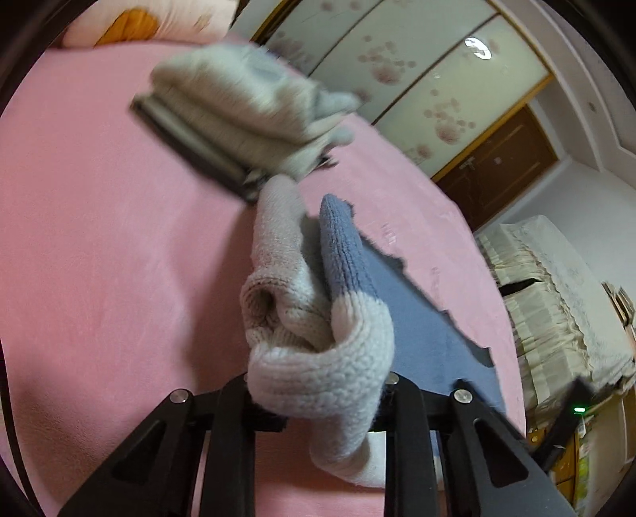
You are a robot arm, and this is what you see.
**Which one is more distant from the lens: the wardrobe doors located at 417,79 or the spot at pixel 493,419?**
wardrobe doors located at 417,79

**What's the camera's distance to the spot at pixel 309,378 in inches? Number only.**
2.5

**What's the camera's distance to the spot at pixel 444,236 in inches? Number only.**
25.4

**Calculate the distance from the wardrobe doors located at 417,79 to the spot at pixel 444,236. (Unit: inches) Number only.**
66.7

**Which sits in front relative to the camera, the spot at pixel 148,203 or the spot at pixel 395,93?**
spot at pixel 148,203

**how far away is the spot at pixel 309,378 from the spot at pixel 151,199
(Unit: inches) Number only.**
6.8

